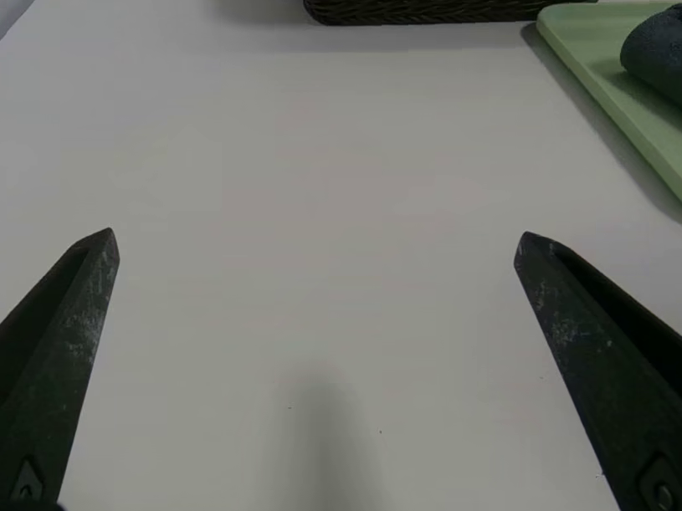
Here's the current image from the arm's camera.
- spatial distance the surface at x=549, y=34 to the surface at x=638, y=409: 38.4 cm
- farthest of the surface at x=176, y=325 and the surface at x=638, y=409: The surface at x=176, y=325
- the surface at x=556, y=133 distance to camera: 33.4 cm
